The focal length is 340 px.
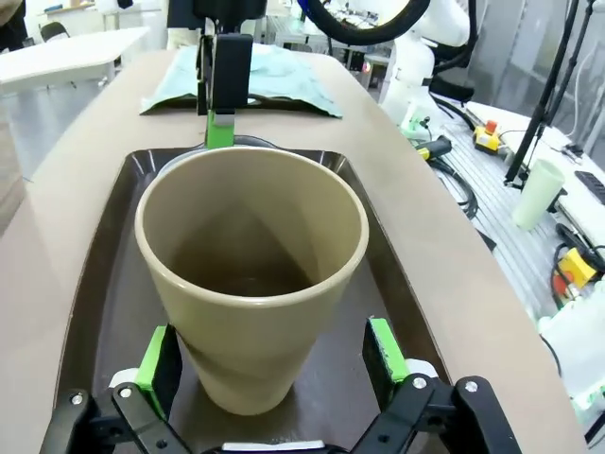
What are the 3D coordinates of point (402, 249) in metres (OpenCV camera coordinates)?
(0.118, 0.016, 0.367)

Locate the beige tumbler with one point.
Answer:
[250,274]

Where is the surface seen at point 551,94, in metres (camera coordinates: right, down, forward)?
(0.522, -0.286, 0.518)

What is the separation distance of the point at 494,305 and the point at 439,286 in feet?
0.229

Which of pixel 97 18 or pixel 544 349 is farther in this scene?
pixel 97 18

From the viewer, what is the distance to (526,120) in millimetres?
1141

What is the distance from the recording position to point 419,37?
786 mm

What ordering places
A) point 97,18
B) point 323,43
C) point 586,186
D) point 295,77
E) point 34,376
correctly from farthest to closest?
point 97,18 > point 323,43 > point 586,186 > point 295,77 > point 34,376

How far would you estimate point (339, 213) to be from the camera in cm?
12.7

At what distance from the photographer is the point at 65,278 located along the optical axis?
274 mm

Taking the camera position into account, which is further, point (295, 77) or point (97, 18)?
point (97, 18)

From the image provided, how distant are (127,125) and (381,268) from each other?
0.450 m

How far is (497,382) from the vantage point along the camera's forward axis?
0.834 ft

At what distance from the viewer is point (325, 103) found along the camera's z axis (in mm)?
620

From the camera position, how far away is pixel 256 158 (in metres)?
0.134

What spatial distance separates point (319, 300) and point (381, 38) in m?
0.309

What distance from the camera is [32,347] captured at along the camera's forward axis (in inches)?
8.54

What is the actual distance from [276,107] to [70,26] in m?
4.106
